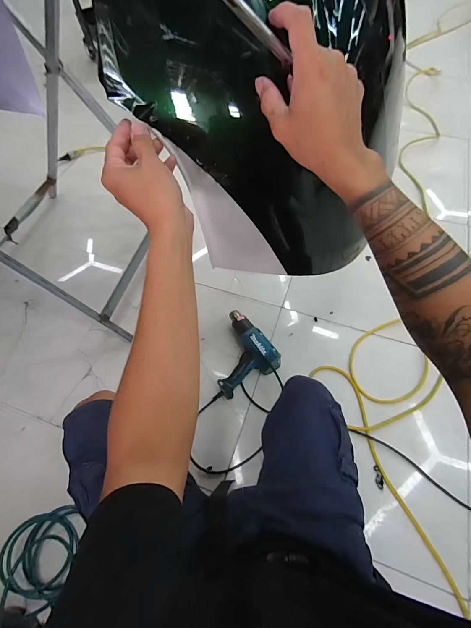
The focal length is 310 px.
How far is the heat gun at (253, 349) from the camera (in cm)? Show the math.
Edges: (232, 311), (232, 397)
True size ≈ 26.9 cm
Size in the image = 397 - 311 = 86 px
Distance = focal length * true size / size in the image = 310 * 26.9 / 86 = 97.0 cm
